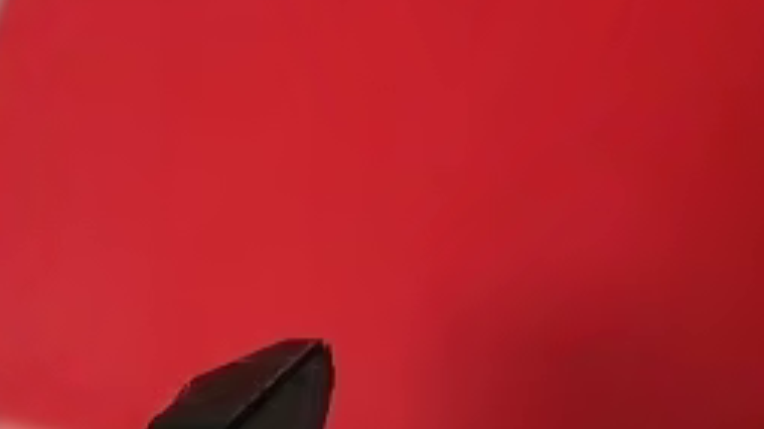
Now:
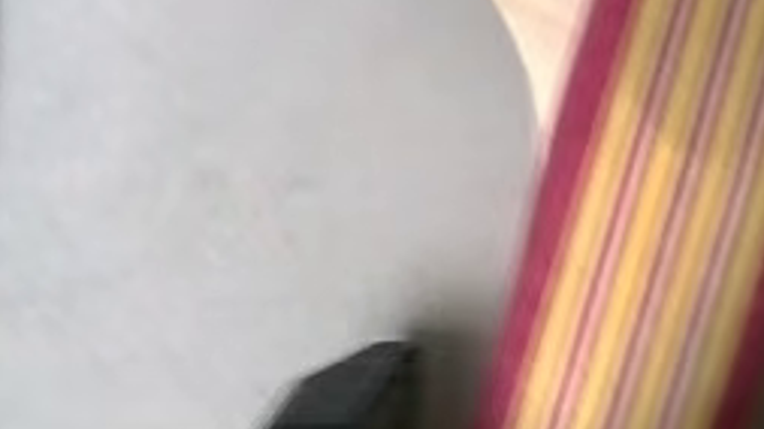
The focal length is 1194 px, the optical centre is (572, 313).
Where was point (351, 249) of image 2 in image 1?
out of view
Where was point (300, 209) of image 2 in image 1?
out of view
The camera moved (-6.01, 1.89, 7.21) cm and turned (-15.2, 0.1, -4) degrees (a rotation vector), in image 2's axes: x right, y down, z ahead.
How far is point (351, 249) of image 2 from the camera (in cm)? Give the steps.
In image 1: out of view, so can't triangulate
Depth by eye ≈ 12.0 cm
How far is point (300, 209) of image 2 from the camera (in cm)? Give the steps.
In image 1: out of view, so can't triangulate
Depth by eye ≈ 12.0 cm
